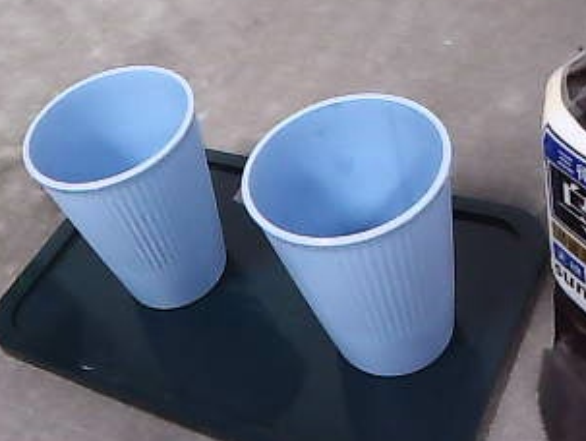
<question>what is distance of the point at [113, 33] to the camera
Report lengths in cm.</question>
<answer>62.8</answer>
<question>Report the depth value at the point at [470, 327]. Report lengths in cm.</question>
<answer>39.2</answer>
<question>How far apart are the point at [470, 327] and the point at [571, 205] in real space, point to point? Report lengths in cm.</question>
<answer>14.9</answer>
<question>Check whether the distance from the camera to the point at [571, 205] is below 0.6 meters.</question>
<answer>yes</answer>
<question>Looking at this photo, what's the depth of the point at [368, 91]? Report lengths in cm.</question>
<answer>51.8</answer>
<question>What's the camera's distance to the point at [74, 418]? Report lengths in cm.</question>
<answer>41.3</answer>
